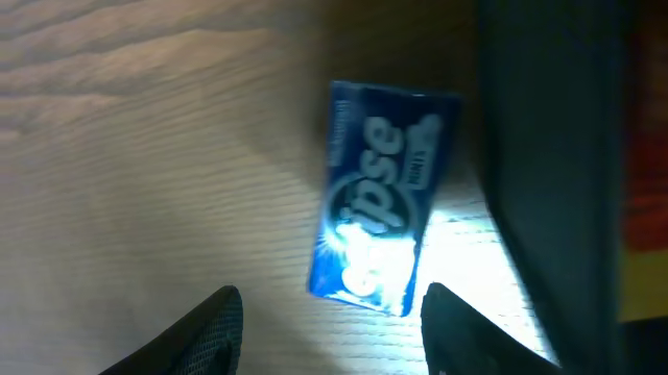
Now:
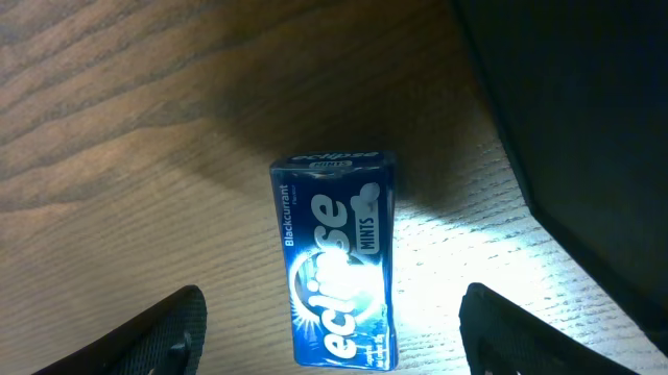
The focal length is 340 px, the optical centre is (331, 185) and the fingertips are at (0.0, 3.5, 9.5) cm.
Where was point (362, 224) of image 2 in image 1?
[414, 156]
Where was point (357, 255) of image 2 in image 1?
[400, 189]
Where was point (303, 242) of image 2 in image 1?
[347, 164]
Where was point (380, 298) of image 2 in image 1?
[412, 238]
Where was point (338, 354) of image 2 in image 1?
[353, 290]
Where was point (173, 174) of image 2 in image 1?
[222, 83]
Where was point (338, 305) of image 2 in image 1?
[367, 238]
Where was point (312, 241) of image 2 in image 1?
[357, 165]
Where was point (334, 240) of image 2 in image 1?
[381, 167]
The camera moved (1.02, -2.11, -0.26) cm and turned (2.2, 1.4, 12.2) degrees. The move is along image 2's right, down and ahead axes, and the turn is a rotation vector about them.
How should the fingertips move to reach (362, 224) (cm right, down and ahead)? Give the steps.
In image 1: (414, 156)
Lens distortion: small
Without the rotation = (414, 156) rotated by (-2.2, -1.4, -12.2) degrees = (399, 153)
Shift in y = 153 - 224 = -71 px
Pixels from centre = 153 - 185 = -32 px
Depth = (focal length * move down - pixels from centre * move ahead) / shift = (340 * (-2.11) - (-32) * (-0.26)) / (-71) = (-717.4 - 8.32) / (-71) = -725.72 / (-71) = 10.2 cm
Right of the camera = (x - centre x) * depth / focal length = (362 - 331) * 10.2 / 340 = 0.9 cm
Down from the camera = (y - centre y) * depth / focal length = (224 - 185) * 10.2 / 340 = 1.2 cm
Offset = (right, down, depth) - fingertips = (0.9, 1.2, 10.2) - (0.0, 3.5, 9.5) = (0.9, -2.3, 0.7) cm
Is that point where the fingertips would close? no
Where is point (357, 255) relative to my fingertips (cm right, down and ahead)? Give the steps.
In image 1: (400, 189)
Lens distortion: small
Without the rotation = (400, 189) rotated by (-2.2, -1.4, -12.2) degrees = (392, 188)
Shift in y = 188 - 255 = -67 px
Pixels from centre = 188 - 185 = 3 px
Depth = (focal length * move down - pixels from centre * move ahead) / shift = (340 * (-2.11) - 3 * (-0.26)) / (-67) = (-717.4 - (-0.78)) / (-67) = -716.62 / (-67) = 10.7 cm
Right of the camera = (x - centre x) * depth / focal length = (357 - 331) * 10.7 / 340 = 0.8 cm
Down from the camera = (y - centre y) * depth / focal length = (255 - 185) * 10.7 / 340 = 2.2 cm
Offset = (right, down, depth) - fingertips = (0.8, 2.2, 10.7) - (0.0, 3.5, 9.5) = (0.8, -1.3, 1.2) cm
Is that point where the fingertips would close? no
